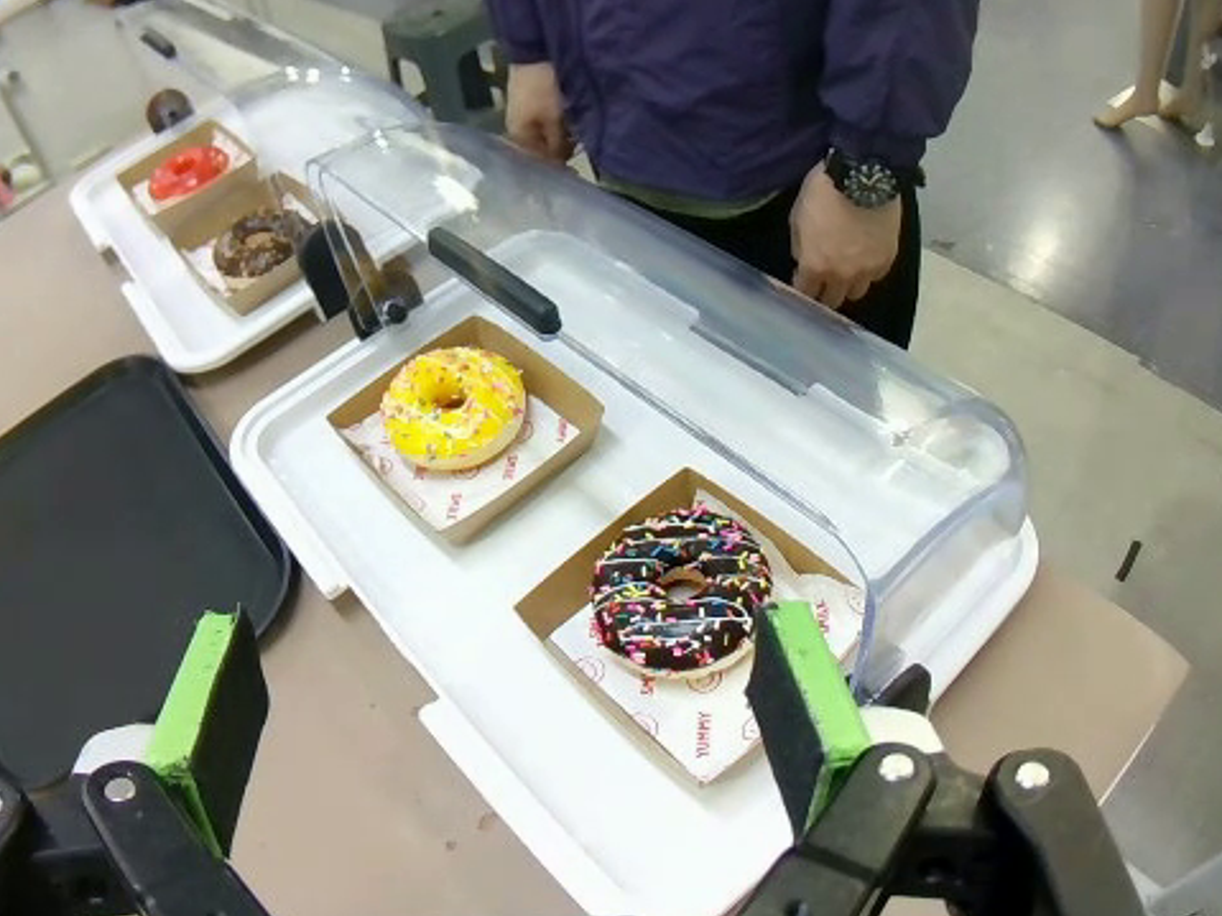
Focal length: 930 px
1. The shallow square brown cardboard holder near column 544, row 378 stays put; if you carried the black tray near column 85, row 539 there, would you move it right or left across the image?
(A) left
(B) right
(B)
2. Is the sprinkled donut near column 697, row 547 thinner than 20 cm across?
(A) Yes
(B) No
(A)
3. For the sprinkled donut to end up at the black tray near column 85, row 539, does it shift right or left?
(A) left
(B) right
(A)
